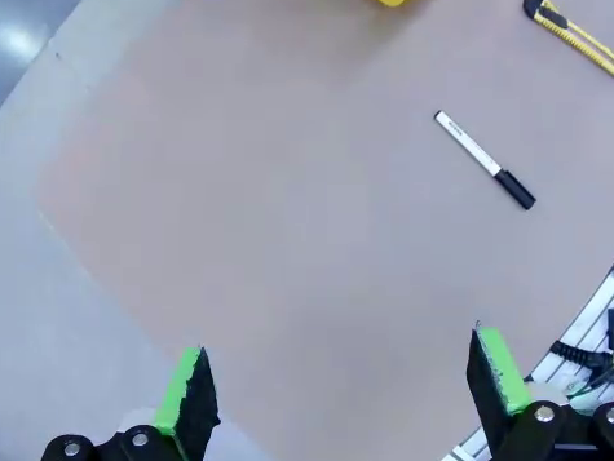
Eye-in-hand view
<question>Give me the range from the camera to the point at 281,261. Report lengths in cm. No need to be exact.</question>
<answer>About 49 centimetres.</answer>
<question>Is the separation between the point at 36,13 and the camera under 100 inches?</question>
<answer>Yes.</answer>
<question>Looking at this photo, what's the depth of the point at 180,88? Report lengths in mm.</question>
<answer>About 510 millimetres.</answer>
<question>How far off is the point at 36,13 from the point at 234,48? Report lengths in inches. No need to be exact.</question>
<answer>About 65 inches.</answer>
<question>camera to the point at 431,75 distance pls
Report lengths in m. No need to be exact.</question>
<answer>About 0.47 metres.</answer>
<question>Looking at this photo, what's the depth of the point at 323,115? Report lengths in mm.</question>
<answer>About 484 millimetres.</answer>
